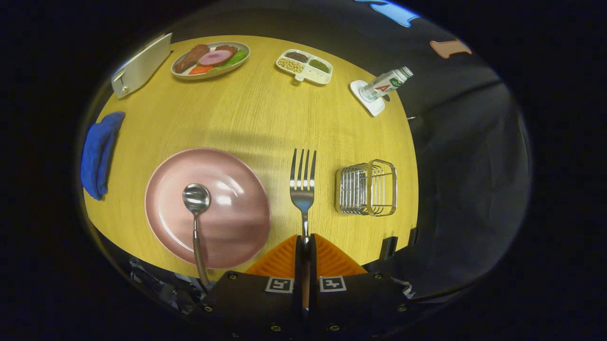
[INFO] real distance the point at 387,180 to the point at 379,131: 17 centimetres.
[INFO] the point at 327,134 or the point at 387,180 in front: The point at 327,134.
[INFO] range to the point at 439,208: 65 centimetres.
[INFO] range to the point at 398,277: 86 centimetres.
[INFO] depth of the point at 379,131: 42 centimetres.
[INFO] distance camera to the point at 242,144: 25 centimetres.
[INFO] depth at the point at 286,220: 26 centimetres.
